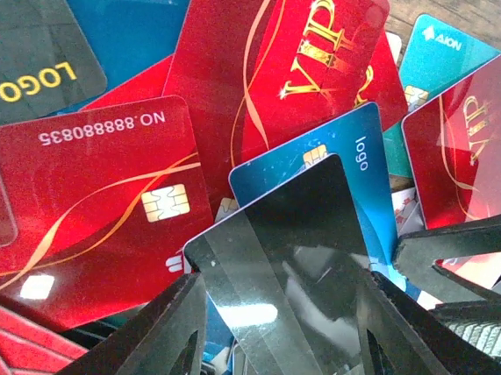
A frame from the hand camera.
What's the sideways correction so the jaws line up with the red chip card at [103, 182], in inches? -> left: 1.7 in
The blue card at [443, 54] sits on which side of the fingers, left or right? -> right
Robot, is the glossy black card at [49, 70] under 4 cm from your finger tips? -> no
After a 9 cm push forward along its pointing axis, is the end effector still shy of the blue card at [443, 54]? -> no
